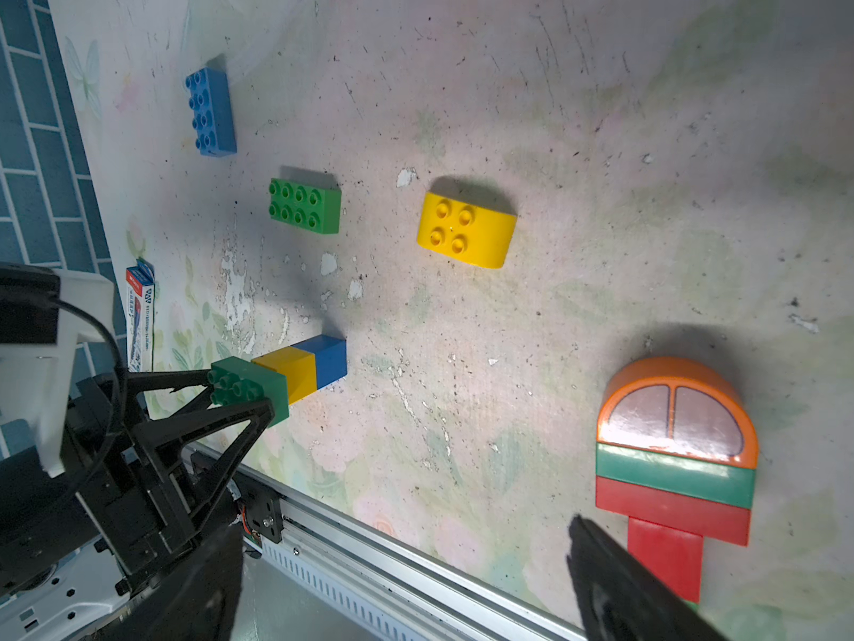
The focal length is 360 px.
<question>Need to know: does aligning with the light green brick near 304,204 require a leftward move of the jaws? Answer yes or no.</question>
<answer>yes</answer>
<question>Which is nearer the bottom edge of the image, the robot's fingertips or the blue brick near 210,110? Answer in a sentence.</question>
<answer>The robot's fingertips are closer to the bottom edge than the blue brick near 210,110.</answer>
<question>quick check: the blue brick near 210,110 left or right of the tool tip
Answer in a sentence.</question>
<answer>With the gripper as reference, the blue brick near 210,110 sits to the left.</answer>
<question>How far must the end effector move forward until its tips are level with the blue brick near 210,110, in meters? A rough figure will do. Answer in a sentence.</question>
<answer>Measured along the approach axis, the fingertips are short of the blue brick near 210,110 by 0.33 m.</answer>
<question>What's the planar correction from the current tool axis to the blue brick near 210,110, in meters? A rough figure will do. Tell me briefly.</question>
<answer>Go 0.18 m to the left and 0.11 m up.</answer>
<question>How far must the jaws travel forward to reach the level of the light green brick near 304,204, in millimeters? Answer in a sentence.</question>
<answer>Counting only the direction the gripper points, the light green brick near 304,204 is ahead of the jaw tips by 241 mm.</answer>
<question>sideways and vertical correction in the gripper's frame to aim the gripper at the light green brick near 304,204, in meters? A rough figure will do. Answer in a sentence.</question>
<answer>It's 0.08 m to the left and 0.04 m up in the gripper's frame.</answer>
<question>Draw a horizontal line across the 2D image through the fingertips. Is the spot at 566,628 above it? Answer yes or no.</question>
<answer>No.</answer>
